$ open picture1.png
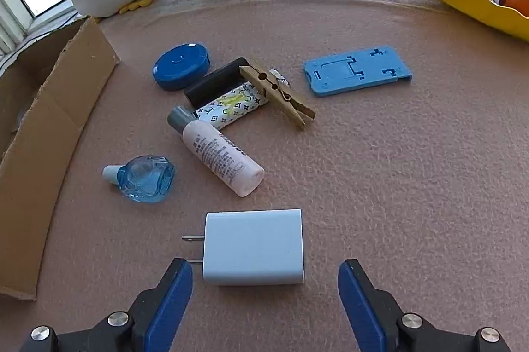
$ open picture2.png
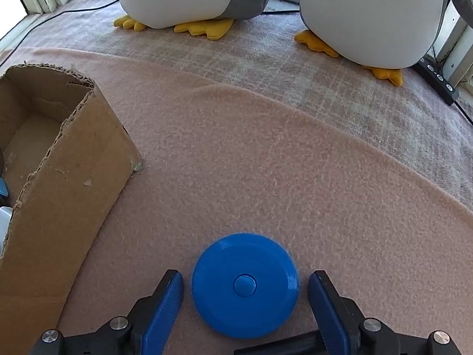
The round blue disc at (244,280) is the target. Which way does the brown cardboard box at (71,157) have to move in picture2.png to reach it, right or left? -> right
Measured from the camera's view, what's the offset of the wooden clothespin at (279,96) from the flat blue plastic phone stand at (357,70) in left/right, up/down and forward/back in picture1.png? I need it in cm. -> left by 5.9 centimetres, down by 2.9 centimetres and back by 1.5 centimetres
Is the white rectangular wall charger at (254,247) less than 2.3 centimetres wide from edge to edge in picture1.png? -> no
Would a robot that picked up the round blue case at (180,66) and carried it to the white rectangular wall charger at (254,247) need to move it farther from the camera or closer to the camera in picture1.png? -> closer
